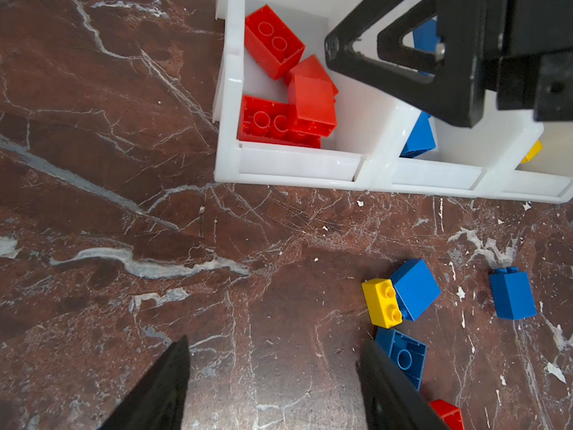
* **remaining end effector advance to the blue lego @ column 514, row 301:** 5.3 inches
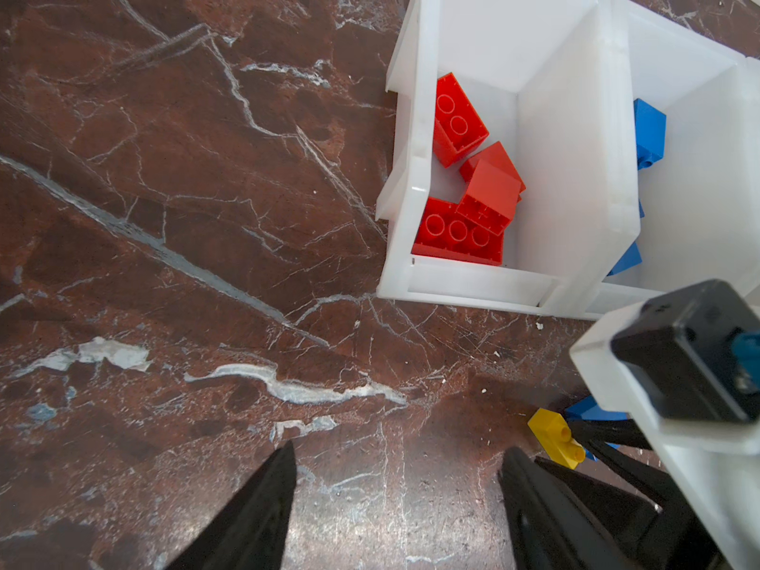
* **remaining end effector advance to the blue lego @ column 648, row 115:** 8.7 inches
